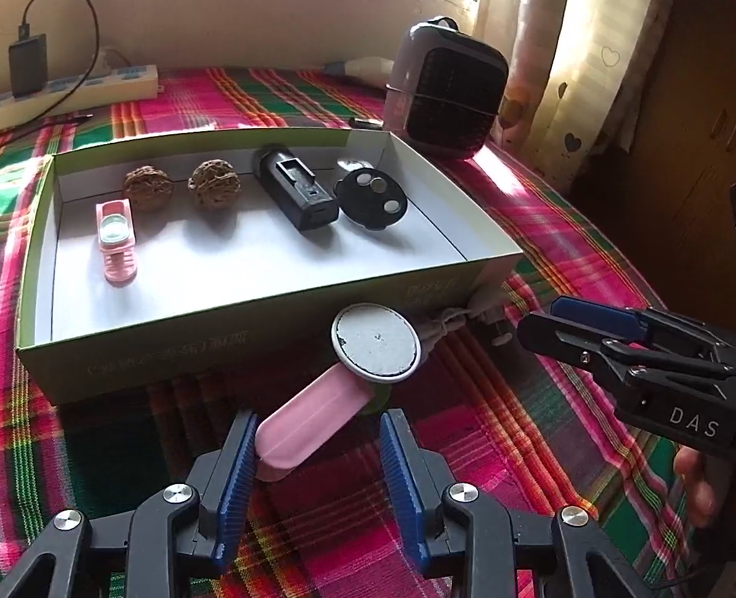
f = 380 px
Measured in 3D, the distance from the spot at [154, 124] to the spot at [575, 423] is 14.9 in.
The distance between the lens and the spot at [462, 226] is 9.4 in.
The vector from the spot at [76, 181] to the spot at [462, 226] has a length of 9.5 in.
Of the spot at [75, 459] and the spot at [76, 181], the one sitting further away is the spot at [76, 181].
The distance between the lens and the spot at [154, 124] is 10.4 in.
